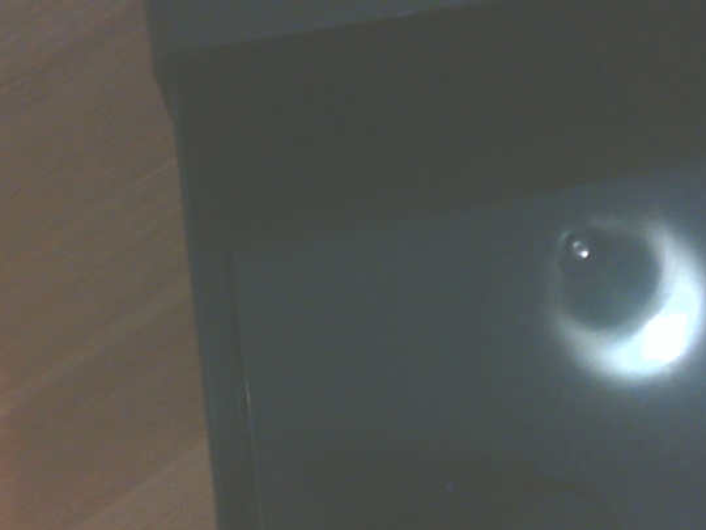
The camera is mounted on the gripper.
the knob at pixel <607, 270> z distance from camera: 0.279 m
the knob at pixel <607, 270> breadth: 0.034 m
